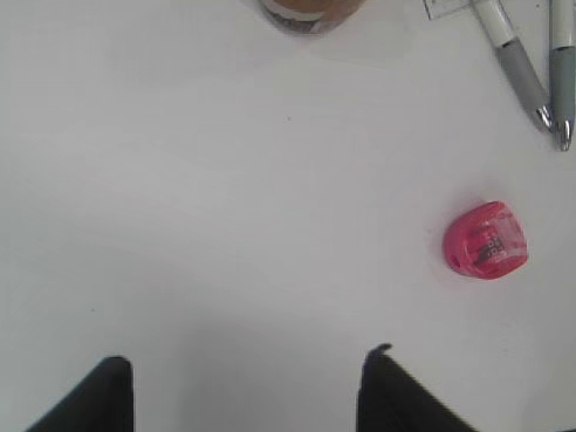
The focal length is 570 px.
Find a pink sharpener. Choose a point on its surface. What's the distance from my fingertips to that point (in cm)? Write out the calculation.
Where the fingertips would meet: at (247, 396), depth: about 12.0 cm
Pink sharpener: at (486, 239), depth: about 31.0 cm
Ahead = object depth - fingertip depth = 31.0 - 12.0 = 19.0 cm
Right of the fingertips: about 13.2 cm
Down from the fingertips: about -3.5 cm
Total distance = sqrt(ahead^2 + right^2 + down^2) = sqrt(19.0^2 + 13.2^2 + (-3.5)^2) = 23.4 cm
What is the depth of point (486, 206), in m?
0.32
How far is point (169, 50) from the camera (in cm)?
29.3
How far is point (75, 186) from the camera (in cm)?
29.1
